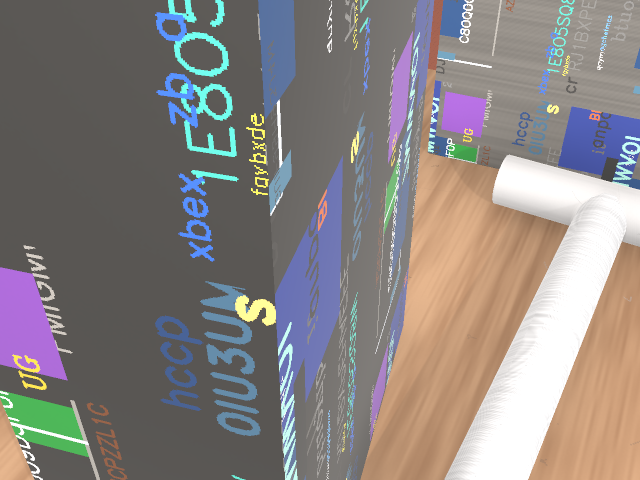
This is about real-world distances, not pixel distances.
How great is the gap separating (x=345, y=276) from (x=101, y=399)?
2.29 inches

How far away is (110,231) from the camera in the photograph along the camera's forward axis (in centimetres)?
11.3

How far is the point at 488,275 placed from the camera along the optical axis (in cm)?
35.6

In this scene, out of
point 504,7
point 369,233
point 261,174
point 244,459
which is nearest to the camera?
point 261,174

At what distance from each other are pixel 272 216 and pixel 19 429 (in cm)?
9.2

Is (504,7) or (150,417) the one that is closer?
(150,417)

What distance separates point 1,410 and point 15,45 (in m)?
0.23

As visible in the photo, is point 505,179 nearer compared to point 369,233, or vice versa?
point 369,233

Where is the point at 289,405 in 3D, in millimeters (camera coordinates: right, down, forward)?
(-6, 30, 135)

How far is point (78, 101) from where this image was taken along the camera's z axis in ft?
0.33

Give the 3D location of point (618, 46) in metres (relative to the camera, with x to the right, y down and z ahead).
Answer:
(0.145, -0.094, 0.360)

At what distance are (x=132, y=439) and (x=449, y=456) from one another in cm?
16.0

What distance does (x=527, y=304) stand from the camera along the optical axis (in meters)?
0.34

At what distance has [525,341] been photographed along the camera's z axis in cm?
29.0

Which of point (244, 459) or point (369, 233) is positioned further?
point (369, 233)

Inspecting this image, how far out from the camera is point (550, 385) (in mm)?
275

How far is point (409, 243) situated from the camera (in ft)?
0.96

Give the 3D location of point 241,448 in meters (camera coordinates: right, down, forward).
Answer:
(-0.015, 0.039, 0.140)

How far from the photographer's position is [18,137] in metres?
0.11

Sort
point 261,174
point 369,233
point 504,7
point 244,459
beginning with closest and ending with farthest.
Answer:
point 261,174 → point 244,459 → point 369,233 → point 504,7

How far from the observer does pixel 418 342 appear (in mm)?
322

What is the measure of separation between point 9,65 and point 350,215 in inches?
3.15

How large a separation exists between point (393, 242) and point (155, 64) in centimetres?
15.8
